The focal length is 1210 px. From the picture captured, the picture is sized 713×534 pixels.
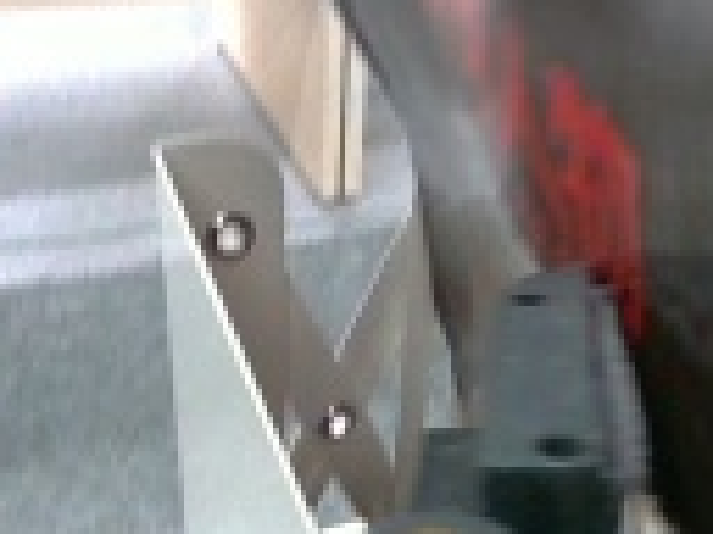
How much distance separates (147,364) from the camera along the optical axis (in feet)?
4.845

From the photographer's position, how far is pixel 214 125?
1.952m

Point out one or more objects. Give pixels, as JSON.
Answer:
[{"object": "metal bookend", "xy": [253, 364]}]

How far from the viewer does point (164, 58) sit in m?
2.139

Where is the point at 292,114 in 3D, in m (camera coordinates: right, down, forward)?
(-0.086, -0.226, 1.830)

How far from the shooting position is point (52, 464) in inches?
53.04

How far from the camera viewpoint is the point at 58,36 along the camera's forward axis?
218.1 centimetres

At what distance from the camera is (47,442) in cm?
137.2

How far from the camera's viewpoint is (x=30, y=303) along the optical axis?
5.151 ft

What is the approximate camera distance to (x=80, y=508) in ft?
4.244
